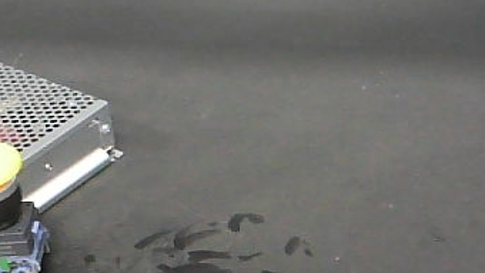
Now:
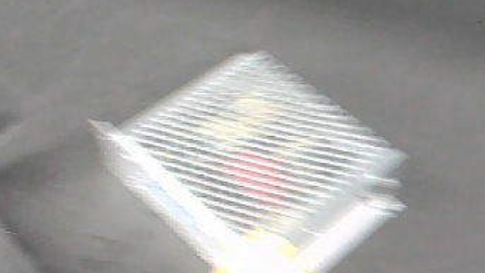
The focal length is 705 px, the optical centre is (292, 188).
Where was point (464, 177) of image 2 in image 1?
[182, 133]
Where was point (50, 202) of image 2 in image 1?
out of view
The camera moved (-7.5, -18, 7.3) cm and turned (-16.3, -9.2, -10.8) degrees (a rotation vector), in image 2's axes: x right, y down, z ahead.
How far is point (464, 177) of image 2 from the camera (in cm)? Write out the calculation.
In image 1: (182, 133)
Lens distortion: small
Corrected for the turn = (182, 133) rotated by (16.3, 9.2, 10.8) degrees = (325, -87)
Disparity in y = -87 - 177 = -264 px
Pixels from centre = -87 - 188 = -275 px
Depth = (focal length * move down - pixels from centre * move ahead) / disparity = (705 * (-18) - (-275) * 7.3) / (-264) = (-12690 - (-2007.5)) / (-264) = -10682.5 / (-264) = 40.5 cm
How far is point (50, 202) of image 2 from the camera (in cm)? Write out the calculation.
In image 1: out of view, so can't triangulate
Depth ≈ 38.6 cm
